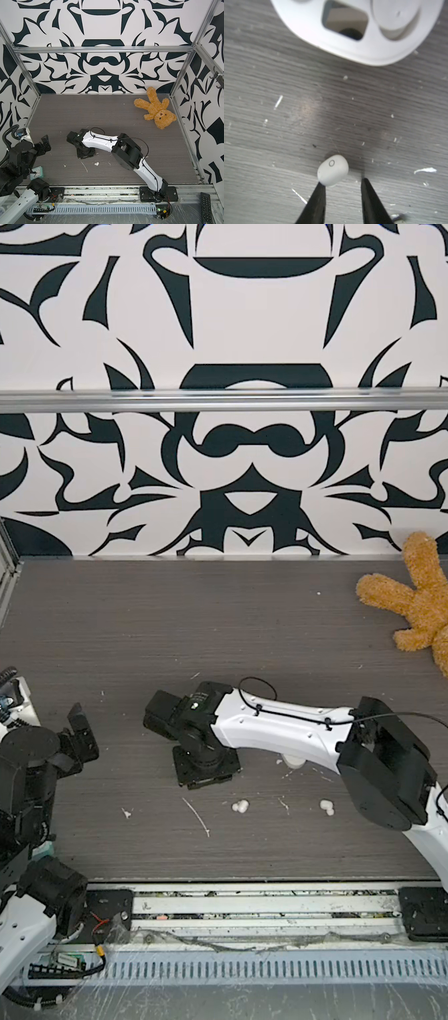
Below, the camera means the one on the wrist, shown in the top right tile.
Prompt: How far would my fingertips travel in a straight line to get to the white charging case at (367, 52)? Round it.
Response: Distance is 9 cm.

